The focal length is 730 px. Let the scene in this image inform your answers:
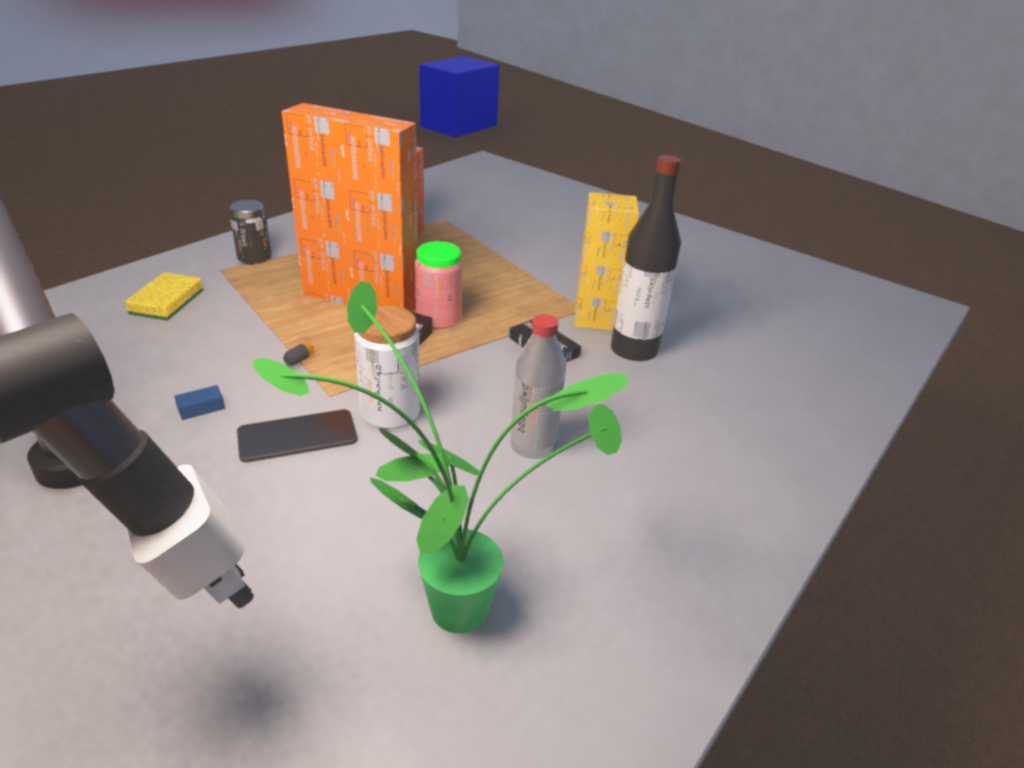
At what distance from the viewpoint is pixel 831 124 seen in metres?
4.00

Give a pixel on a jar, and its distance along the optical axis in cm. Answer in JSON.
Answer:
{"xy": [387, 368], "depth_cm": 88.9}

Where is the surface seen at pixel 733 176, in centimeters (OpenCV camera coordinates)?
(118.0, -110.5, 387.7)

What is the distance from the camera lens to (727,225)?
3311mm

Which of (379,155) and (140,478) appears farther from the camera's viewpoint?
(379,155)

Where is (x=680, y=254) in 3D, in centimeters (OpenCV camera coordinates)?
(33.6, -25.8, 145.1)

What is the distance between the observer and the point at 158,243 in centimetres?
280.9

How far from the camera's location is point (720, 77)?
14.515ft

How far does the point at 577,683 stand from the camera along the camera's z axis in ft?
2.19

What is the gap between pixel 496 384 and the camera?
1.05 m

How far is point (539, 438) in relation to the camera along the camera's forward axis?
899mm

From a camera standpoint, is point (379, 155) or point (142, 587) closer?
point (142, 587)

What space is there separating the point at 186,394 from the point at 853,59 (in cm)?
399.5

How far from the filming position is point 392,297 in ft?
3.79

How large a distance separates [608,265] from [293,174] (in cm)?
49.7

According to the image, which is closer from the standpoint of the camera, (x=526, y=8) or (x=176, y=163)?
(x=176, y=163)

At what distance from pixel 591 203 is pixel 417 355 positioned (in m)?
0.38

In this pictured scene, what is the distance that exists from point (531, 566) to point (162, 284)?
79.2cm
